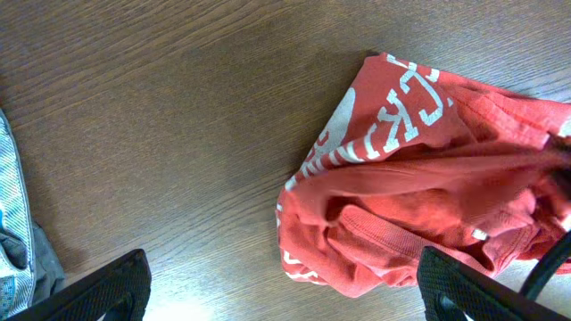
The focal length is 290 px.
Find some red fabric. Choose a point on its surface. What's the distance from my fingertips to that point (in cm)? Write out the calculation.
Where the fingertips would meet: at (283, 263), depth ≈ 9.5 cm
Red fabric: at (426, 165), depth ≈ 22.5 cm
Forward = object depth - fingertip depth = 22.5 - 9.5 = 13.0 cm
Right of the fingertips ≈ 11.1 cm
Down from the fingertips ≈ -3.0 cm
Total distance = √(forward² + right² + down²) = √(13.0² + 11.1² + (-3.0)²) = 17.4 cm
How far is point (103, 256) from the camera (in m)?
0.292
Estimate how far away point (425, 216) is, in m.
0.232
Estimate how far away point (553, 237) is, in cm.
23.0
